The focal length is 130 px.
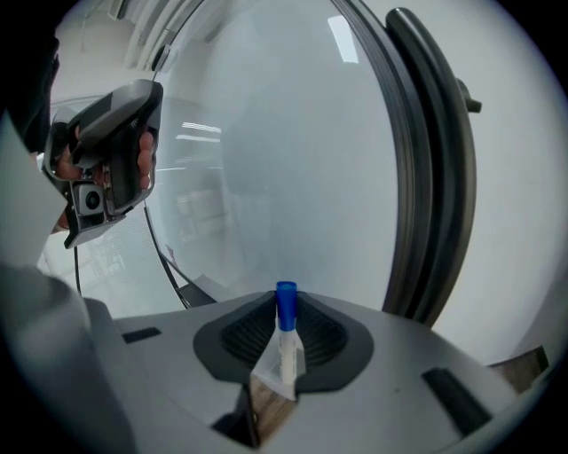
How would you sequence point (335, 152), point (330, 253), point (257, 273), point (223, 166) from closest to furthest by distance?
1. point (335, 152)
2. point (330, 253)
3. point (223, 166)
4. point (257, 273)

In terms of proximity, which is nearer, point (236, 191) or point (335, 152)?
point (335, 152)

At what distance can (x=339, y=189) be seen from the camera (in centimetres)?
8.3

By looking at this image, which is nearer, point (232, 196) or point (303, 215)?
point (303, 215)

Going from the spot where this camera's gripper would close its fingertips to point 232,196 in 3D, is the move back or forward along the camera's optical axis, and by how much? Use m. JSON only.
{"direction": "forward", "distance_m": 0.032}

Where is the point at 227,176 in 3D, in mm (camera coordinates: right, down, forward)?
(-62, -53, 134)

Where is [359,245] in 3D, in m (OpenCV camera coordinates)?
(0.052, 0.014, 0.086)

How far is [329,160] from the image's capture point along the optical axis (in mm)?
80

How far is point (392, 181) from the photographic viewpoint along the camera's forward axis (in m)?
0.065

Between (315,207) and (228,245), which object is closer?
(315,207)

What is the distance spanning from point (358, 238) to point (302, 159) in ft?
0.223

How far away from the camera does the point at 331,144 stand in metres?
0.076

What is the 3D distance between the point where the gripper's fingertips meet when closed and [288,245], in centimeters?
3.9

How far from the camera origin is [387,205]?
0.070m

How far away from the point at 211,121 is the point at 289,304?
212mm

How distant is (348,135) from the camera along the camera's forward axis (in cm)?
6.9

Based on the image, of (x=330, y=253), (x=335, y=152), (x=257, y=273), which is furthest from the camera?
(x=257, y=273)

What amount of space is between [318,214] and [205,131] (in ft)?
0.562

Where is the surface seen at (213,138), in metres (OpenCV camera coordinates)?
(-0.084, -0.102, 0.130)

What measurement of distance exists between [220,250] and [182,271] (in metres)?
0.330

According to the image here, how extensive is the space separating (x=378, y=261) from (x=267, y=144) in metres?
0.123

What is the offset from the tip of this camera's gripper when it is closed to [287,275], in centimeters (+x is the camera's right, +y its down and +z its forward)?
(1.0, -0.3, 2.4)

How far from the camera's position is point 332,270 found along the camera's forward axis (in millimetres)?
104

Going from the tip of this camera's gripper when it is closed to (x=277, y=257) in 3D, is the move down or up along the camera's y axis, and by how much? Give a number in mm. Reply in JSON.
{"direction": "up", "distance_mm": 21}

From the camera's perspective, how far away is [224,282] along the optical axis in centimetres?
21.5

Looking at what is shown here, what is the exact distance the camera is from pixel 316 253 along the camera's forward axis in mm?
107

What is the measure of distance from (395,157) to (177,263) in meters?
0.565
